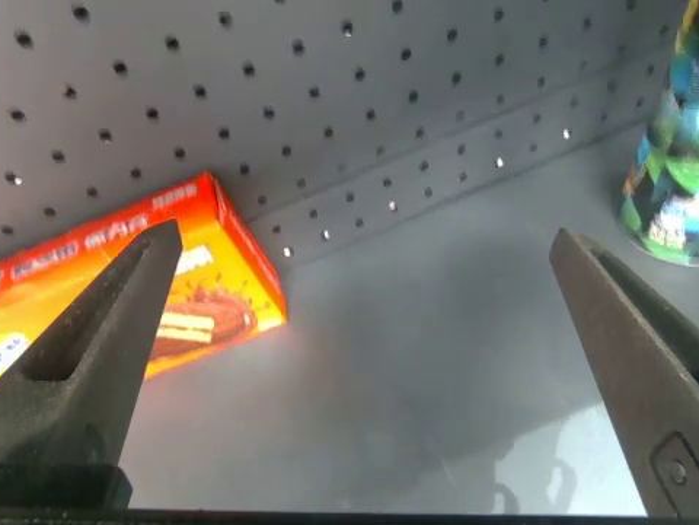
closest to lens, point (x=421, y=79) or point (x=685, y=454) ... point (x=685, y=454)
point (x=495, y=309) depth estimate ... 27.7 centimeters
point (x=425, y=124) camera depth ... 27.2 centimeters
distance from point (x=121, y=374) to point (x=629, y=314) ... 10.1 centimeters
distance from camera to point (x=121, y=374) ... 9.2 centimeters
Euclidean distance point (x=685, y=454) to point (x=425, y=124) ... 22.1 centimeters
